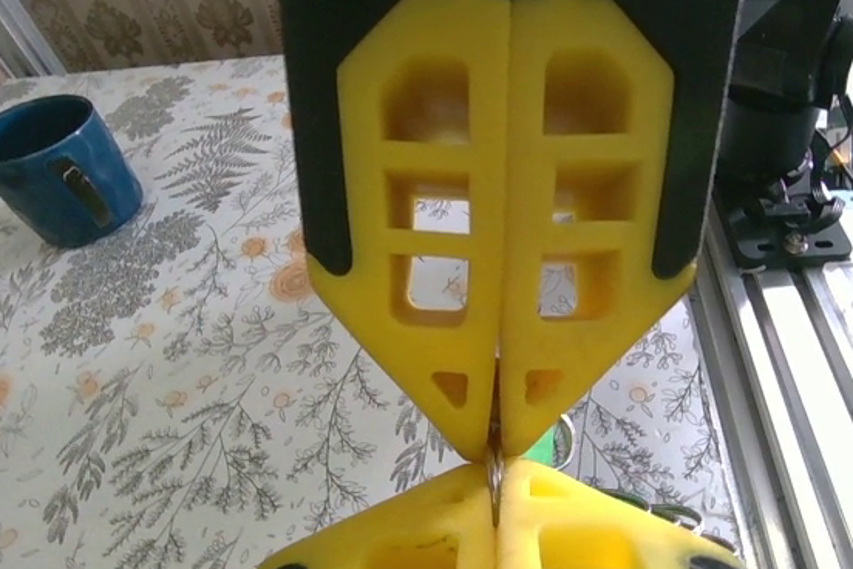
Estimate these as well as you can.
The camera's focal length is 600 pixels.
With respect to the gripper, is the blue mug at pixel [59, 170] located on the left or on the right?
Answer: left
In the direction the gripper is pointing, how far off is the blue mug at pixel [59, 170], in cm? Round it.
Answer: 33
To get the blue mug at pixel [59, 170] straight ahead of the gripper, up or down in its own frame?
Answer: down
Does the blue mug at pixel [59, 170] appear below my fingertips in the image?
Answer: no
